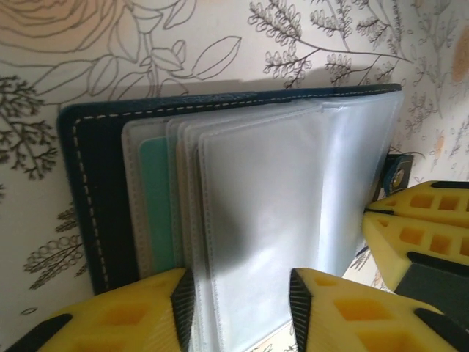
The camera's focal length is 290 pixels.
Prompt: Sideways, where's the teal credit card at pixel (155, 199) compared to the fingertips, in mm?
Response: Left by 25 millimetres.

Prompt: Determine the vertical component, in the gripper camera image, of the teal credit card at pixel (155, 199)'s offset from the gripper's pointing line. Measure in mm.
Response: Up by 30 millimetres.

